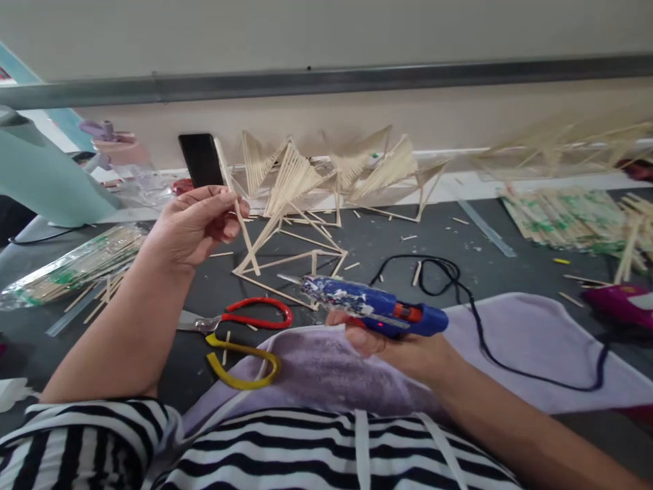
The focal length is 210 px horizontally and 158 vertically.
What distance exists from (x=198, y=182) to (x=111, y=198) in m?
0.209

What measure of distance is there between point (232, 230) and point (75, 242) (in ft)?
1.519

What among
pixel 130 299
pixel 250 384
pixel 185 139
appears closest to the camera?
pixel 130 299

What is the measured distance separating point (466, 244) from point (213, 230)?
1.613 ft

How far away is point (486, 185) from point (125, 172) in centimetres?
85.7

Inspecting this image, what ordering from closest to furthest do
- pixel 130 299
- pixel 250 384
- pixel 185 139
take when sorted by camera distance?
pixel 130 299 → pixel 250 384 → pixel 185 139

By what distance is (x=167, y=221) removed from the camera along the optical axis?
16.6cm

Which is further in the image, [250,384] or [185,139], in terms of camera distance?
[185,139]

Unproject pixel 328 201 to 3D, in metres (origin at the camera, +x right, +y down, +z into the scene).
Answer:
(-0.004, -0.140, 0.542)

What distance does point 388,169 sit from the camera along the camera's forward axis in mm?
499

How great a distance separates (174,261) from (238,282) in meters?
0.184

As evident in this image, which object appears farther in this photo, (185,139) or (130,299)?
(185,139)

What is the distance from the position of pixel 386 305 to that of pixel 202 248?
0.596 feet

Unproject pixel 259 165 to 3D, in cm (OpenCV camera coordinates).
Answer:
(-15.7, -24.5, 47.8)

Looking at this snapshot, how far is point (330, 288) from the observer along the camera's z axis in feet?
0.566

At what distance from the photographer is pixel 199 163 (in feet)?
1.463

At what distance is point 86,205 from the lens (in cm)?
34.8

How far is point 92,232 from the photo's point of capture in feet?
1.181

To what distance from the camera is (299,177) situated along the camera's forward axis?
0.447 m

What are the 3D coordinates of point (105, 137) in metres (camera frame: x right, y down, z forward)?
(-0.385, -0.254, 0.294)

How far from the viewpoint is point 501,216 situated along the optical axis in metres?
0.599

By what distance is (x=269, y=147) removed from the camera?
52.1 centimetres
